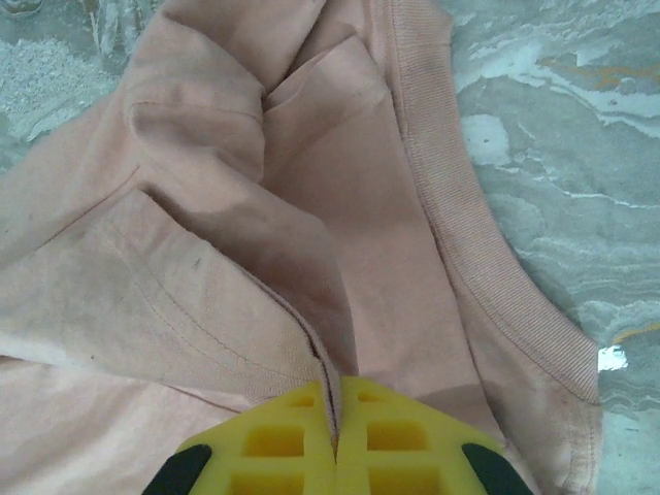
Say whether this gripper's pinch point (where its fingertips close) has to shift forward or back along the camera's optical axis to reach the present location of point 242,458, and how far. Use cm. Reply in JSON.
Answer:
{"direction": "back", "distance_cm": 3.2}

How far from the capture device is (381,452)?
0.205 feet

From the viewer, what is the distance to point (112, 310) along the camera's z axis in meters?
0.141

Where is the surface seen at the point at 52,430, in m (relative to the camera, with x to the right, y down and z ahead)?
(-0.196, 0.128, 0.279)

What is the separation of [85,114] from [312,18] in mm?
112

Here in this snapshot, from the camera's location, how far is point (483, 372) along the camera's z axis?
177mm

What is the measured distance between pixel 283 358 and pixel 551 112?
135 millimetres

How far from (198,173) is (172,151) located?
0.042 feet

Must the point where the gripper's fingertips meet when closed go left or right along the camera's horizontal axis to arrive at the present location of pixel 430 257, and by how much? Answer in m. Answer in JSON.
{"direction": "right", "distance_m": 0.041}

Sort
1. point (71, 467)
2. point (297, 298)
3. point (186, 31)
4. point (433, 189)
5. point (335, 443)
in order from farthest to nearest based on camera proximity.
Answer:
point (71, 467)
point (433, 189)
point (186, 31)
point (297, 298)
point (335, 443)

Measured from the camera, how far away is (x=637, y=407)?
0.158m

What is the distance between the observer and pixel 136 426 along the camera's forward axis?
24.7 cm

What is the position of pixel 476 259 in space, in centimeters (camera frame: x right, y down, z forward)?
(6.2, 0.5, 17.0)

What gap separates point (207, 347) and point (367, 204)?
8.8cm

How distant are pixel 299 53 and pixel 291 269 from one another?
0.314 ft

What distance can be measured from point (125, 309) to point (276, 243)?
5.9cm

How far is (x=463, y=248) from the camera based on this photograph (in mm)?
171

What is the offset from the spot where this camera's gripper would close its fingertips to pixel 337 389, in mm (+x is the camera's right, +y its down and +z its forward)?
(0, -6, -11)

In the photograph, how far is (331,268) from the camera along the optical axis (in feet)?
0.415

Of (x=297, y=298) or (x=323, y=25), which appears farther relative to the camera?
(x=323, y=25)

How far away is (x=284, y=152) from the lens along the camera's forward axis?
6.87 inches

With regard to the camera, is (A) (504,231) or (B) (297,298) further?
(A) (504,231)

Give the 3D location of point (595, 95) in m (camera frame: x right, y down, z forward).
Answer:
(0.098, -0.056, 0.147)

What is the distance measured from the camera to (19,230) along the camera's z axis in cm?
18.6

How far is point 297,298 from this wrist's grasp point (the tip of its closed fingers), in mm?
37

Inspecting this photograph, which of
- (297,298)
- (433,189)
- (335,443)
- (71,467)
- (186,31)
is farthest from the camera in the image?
(71,467)
